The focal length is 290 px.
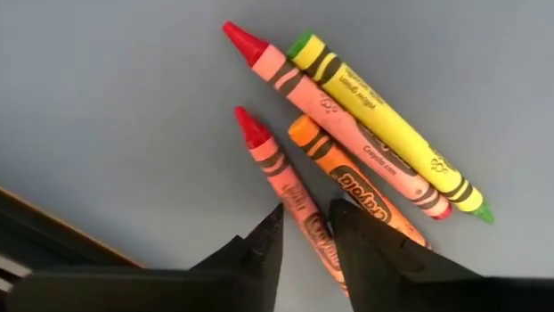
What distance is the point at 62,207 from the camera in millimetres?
96

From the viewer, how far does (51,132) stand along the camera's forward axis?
0.278ft

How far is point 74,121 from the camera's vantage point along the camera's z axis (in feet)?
0.27

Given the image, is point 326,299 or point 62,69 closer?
point 62,69

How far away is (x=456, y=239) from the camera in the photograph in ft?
0.31

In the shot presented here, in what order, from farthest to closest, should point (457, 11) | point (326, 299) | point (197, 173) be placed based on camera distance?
point (326, 299)
point (197, 173)
point (457, 11)

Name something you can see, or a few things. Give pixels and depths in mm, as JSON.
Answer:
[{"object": "orange crayon", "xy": [346, 176], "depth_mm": 81}]

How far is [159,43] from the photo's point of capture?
0.235 feet

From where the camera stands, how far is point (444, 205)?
0.287 feet

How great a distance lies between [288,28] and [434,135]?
4.9cm

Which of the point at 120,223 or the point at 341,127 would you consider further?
the point at 120,223

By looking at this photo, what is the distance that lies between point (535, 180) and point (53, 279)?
11.5 cm

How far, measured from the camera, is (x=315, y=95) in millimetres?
70

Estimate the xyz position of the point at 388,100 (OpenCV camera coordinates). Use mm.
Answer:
(29, -14, 74)

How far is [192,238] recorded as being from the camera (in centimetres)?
10.0

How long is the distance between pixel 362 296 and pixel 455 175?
0.04m

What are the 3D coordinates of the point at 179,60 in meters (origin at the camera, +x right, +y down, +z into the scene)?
(-0.025, -0.024, 0.073)

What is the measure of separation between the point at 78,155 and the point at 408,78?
9.7 centimetres
